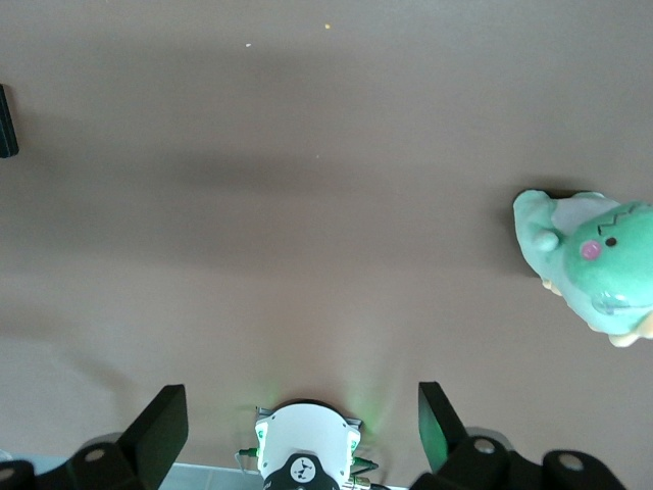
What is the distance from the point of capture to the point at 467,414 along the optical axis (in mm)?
672

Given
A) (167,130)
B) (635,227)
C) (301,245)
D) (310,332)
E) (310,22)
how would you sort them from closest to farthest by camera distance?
(635,227), (310,22), (167,130), (301,245), (310,332)

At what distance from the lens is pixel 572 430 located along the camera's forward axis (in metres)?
0.678

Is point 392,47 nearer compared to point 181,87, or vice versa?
point 392,47

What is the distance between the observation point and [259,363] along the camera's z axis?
63.9 cm

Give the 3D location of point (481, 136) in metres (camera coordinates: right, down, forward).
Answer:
(0.170, -0.123, 0.439)

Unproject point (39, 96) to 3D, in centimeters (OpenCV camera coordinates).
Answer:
(-32.8, -17.0, 44.4)

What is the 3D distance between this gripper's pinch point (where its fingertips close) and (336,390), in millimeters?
528

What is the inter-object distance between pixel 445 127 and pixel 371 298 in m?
0.249

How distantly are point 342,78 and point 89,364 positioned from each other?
0.618 metres

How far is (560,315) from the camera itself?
55.6 cm

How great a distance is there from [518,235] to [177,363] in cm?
55.0

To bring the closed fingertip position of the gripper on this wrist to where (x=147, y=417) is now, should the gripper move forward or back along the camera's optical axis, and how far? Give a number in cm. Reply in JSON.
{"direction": "back", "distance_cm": 4.0}

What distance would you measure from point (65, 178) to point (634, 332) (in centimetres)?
64.0

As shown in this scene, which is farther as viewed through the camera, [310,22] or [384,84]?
[384,84]

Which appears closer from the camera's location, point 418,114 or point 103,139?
point 418,114

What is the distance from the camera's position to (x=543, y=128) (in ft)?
1.410

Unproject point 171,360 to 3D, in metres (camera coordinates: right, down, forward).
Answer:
(-0.258, 0.188, 0.646)

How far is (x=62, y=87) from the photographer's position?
43.7 centimetres

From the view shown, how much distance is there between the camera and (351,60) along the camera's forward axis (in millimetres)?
408

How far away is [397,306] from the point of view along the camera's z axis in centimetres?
56.4

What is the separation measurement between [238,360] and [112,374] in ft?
0.753

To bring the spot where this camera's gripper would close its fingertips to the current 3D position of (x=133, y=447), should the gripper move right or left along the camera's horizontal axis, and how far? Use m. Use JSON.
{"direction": "left", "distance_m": 0.046}

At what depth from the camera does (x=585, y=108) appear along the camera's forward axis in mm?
417

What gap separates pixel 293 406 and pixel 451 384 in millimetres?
268

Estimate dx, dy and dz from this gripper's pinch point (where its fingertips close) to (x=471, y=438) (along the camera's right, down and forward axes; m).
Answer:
(0.050, -0.007, -0.055)

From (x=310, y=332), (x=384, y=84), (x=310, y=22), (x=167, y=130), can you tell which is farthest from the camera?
(x=310, y=332)
